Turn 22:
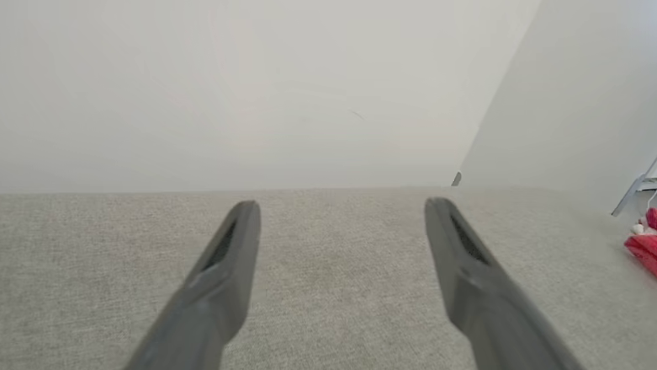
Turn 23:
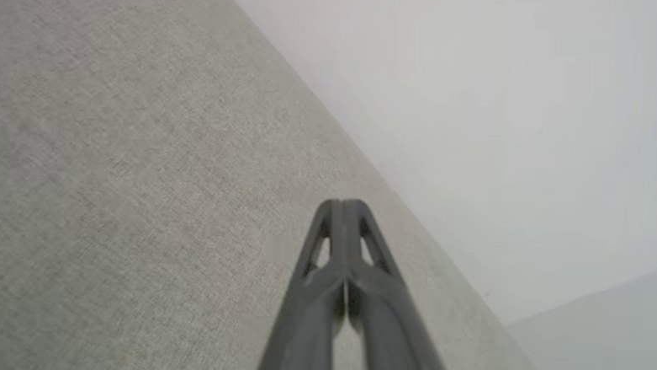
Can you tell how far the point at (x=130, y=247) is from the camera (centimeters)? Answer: 19.0 centimetres
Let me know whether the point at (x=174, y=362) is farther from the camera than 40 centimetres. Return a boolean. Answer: false
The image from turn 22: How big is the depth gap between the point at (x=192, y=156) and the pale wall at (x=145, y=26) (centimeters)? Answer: 9.4 centimetres
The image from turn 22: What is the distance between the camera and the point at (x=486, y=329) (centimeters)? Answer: 7.3 centimetres
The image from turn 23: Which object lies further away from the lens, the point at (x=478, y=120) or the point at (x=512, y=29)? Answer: the point at (x=478, y=120)
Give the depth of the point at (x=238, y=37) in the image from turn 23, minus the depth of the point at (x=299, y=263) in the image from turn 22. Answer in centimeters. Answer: 10.4 centimetres
